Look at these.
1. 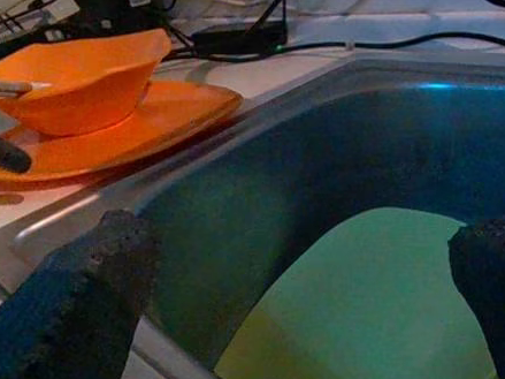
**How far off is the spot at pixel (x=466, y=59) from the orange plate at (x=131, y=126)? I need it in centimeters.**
34.3 centimetres

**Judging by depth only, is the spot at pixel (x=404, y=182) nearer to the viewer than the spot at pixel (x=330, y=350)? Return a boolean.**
false

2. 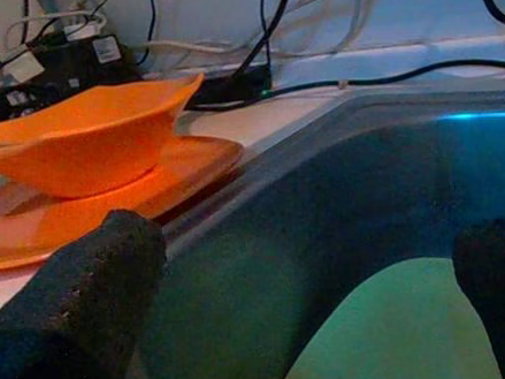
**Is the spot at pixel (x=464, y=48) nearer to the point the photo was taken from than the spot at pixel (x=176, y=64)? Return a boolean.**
true

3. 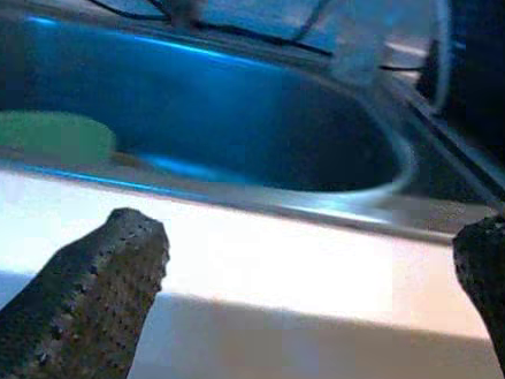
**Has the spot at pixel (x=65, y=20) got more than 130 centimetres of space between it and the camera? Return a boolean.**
false

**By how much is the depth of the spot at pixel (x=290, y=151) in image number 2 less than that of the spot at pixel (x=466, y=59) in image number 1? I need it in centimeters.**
7.2 centimetres

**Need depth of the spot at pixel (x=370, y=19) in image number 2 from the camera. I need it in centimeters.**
49.9 centimetres

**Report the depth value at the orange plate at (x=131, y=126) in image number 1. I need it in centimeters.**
43.3 centimetres

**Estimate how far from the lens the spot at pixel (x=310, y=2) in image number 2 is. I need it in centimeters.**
51.9 centimetres

